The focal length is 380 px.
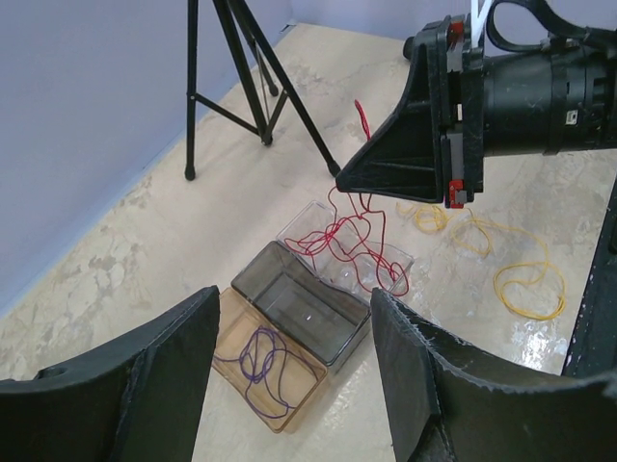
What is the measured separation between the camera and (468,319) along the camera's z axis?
0.459m

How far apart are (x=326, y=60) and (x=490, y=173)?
435 mm

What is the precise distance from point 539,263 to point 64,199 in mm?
724

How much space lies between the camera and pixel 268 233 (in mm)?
575

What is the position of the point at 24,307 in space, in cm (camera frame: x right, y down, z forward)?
(-44.4, 11.2, 56.9)

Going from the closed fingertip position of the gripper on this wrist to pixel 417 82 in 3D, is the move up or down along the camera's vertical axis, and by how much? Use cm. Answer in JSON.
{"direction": "up", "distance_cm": 10.9}

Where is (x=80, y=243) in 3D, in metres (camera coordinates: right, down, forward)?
(-0.391, 0.016, 0.622)

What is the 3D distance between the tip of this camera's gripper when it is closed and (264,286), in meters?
0.386

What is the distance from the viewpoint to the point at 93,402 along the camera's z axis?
0.062 meters

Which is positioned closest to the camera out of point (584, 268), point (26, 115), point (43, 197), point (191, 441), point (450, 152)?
point (191, 441)

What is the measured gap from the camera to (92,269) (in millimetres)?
588

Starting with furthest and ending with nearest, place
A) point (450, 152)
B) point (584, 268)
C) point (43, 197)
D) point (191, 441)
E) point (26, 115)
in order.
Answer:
point (43, 197) > point (26, 115) > point (584, 268) > point (450, 152) > point (191, 441)

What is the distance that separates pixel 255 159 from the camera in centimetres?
66.5

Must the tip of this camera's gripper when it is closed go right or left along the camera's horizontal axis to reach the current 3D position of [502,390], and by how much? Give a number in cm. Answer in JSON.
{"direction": "right", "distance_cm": 3.3}

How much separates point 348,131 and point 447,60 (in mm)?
491

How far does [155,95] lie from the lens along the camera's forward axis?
69.1 centimetres

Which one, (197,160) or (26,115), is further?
(197,160)

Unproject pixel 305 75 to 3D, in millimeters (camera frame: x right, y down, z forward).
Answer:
(-20, -331, 781)

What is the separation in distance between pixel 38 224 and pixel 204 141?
0.307 meters

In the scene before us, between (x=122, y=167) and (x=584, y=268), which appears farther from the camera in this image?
(x=122, y=167)

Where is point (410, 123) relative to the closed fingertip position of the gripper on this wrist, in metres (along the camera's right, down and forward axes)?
(0.067, -0.093, 0.083)

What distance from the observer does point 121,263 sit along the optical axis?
58.6cm

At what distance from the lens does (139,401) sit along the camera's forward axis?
0.079 meters

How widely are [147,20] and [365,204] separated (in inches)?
18.96

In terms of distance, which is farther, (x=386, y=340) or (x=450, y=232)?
(x=450, y=232)

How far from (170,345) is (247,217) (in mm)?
511

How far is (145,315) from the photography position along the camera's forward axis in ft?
1.738
